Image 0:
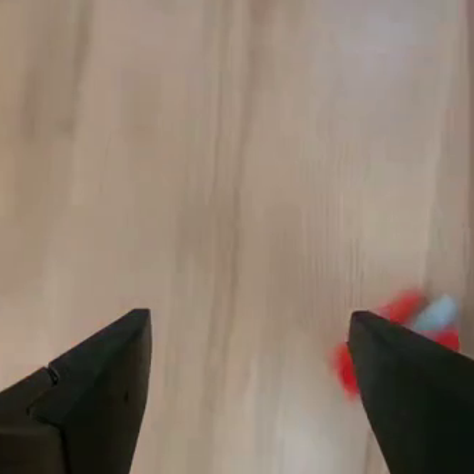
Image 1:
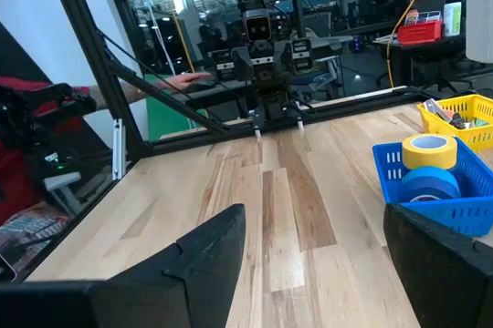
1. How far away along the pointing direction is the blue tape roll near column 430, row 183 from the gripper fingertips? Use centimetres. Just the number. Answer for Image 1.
18.4
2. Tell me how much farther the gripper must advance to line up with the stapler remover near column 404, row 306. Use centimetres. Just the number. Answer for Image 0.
5.1
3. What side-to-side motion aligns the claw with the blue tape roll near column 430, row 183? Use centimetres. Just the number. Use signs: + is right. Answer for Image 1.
13.6
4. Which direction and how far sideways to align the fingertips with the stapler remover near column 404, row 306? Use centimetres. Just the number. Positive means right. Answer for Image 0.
5.8
